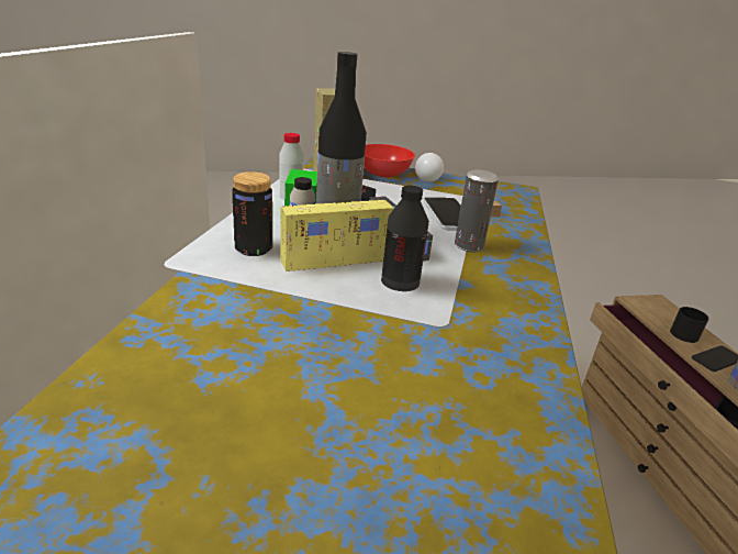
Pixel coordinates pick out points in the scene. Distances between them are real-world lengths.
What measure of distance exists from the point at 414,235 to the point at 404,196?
0.057 metres

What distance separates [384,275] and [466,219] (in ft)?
0.666

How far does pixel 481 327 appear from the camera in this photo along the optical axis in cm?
71.6

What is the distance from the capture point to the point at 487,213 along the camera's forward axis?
2.899ft

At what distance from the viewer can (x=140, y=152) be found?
1153 millimetres

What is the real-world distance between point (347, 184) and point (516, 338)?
35.7cm

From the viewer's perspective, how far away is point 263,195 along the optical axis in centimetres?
78.8

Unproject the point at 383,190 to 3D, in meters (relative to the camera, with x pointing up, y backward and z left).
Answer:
(0.191, -1.155, -0.033)

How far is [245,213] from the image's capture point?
794 millimetres

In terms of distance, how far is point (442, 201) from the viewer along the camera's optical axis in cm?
110.2

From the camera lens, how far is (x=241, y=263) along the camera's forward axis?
0.812 metres

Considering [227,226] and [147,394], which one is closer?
[147,394]

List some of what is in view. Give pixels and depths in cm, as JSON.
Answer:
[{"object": "jar", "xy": [253, 213], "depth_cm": 79.4}, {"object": "bottle", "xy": [405, 242], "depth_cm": 73.9}, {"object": "can", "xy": [476, 210], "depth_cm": 87.7}, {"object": "ball", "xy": [429, 167], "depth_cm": 119.3}]

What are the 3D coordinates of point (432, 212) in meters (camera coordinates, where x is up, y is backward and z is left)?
(0.129, -1.051, -0.127)

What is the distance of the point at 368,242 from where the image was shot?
0.830m

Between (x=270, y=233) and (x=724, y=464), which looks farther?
(x=724, y=464)

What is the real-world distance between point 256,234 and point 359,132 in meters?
0.225
